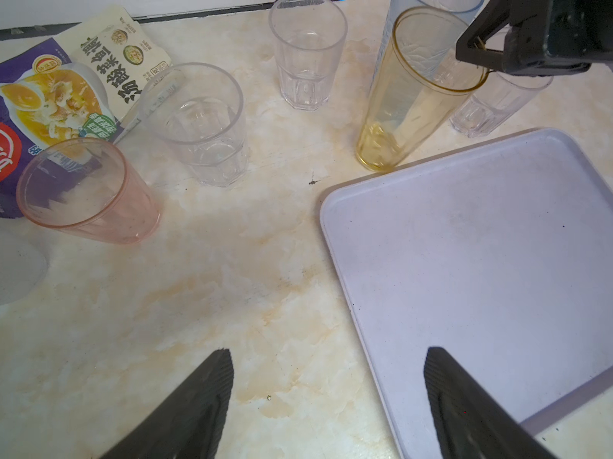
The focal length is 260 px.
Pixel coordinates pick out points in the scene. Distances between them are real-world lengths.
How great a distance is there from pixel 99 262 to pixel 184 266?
0.078 metres

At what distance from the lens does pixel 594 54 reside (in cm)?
12.7

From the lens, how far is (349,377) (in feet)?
0.799

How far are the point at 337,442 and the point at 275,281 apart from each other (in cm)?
14.2

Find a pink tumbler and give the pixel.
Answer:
[90,190]

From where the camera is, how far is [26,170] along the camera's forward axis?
0.689 feet

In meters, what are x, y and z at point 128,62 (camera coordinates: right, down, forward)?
(-0.201, -0.179, 0.304)

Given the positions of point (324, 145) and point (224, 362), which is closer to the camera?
point (224, 362)

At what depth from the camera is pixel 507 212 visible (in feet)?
0.978

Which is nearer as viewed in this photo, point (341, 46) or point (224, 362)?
point (224, 362)

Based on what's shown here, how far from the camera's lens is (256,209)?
29.2cm

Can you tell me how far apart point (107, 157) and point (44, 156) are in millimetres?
38

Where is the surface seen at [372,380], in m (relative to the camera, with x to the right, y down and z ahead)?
(0.064, 0.132, 0.244)

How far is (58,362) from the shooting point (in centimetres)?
24.3

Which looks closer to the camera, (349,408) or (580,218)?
(349,408)

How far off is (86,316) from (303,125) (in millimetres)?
289

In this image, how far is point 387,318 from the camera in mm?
259

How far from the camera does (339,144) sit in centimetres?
32.3
